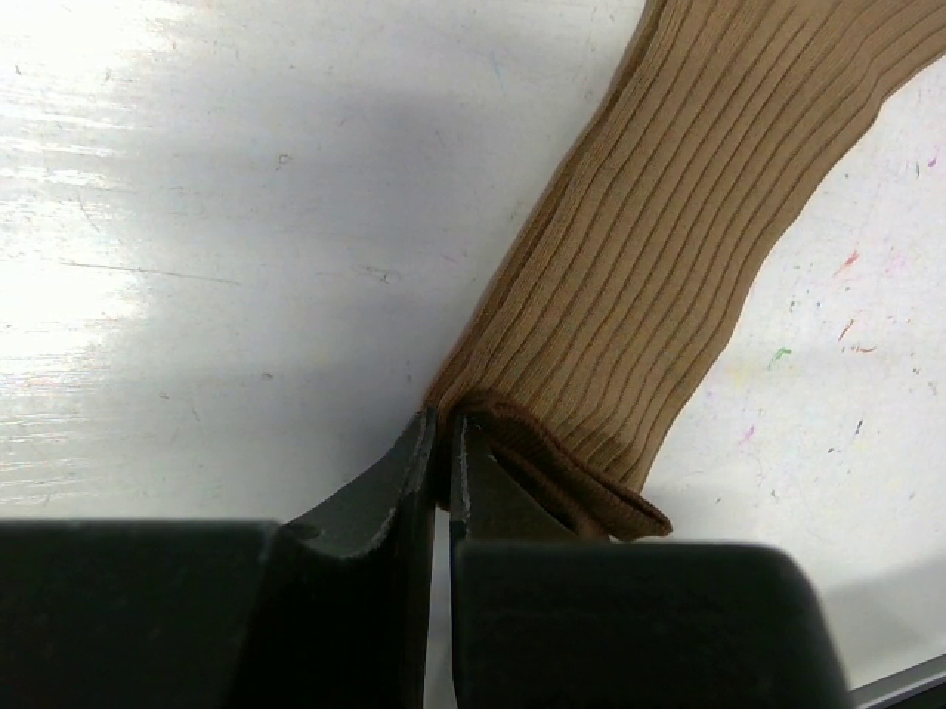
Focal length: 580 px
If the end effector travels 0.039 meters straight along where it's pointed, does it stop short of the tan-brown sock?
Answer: yes
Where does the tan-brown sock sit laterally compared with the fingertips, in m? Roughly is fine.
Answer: right by 0.08 meters
